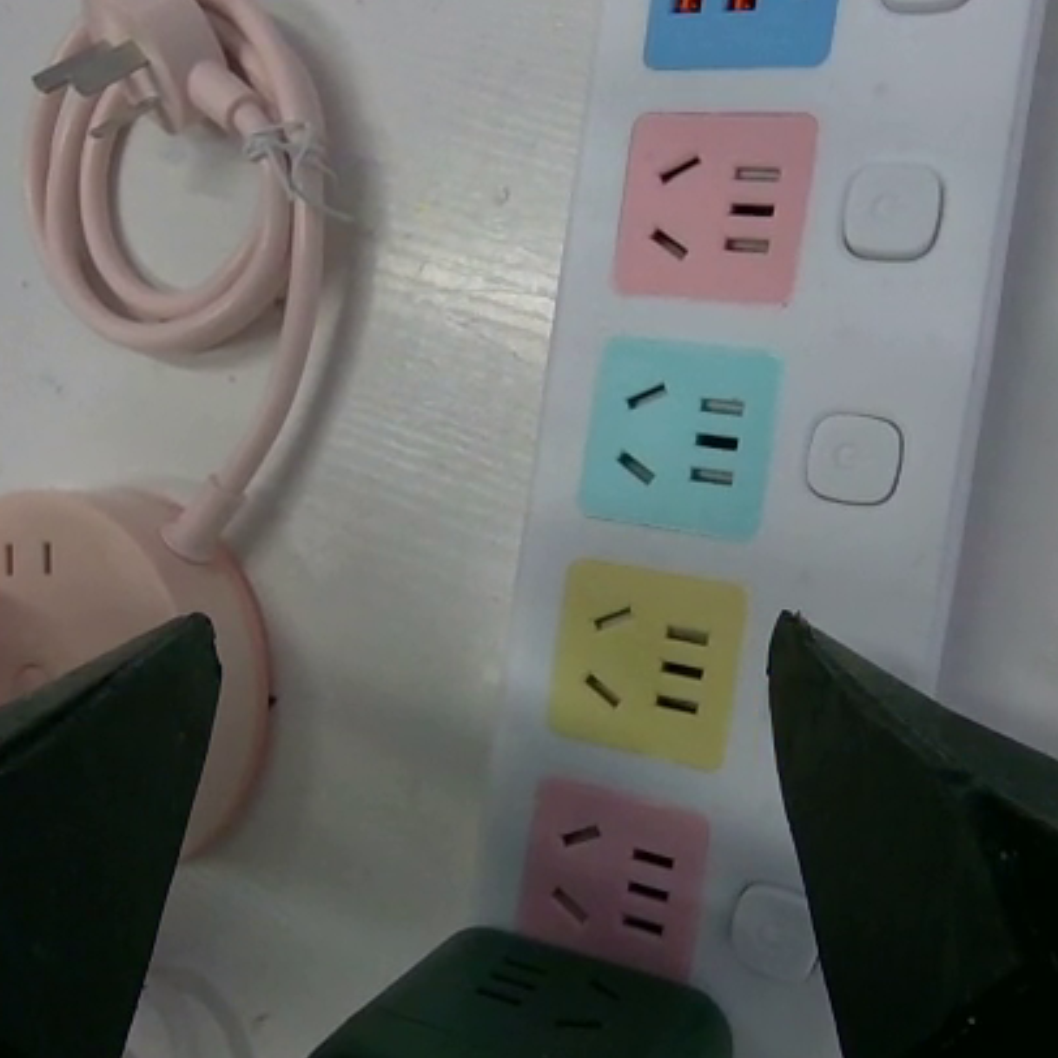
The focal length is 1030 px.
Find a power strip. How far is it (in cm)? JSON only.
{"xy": [819, 66], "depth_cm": 17.6}
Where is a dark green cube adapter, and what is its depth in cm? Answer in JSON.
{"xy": [512, 1043], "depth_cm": 15.5}
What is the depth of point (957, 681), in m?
0.195
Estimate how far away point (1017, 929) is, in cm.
7.1
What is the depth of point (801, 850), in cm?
12.9
